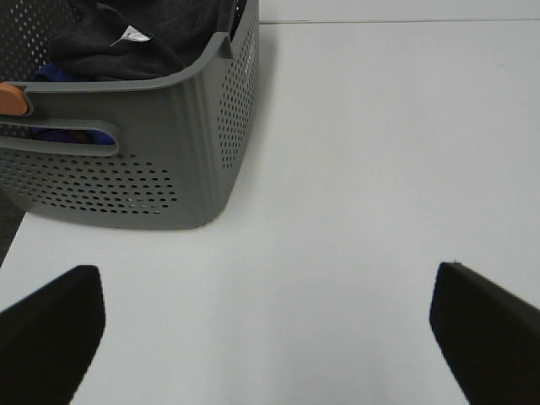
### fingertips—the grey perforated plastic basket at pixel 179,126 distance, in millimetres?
approx. 215 mm

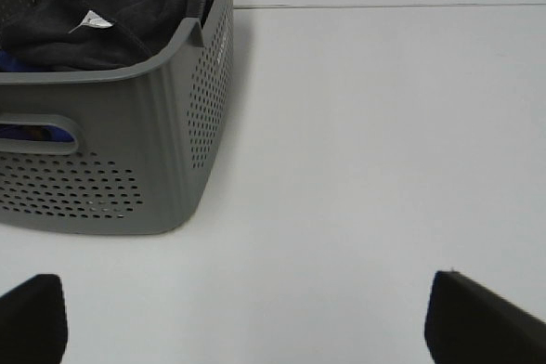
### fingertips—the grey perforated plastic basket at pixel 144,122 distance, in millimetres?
approx. 215 mm

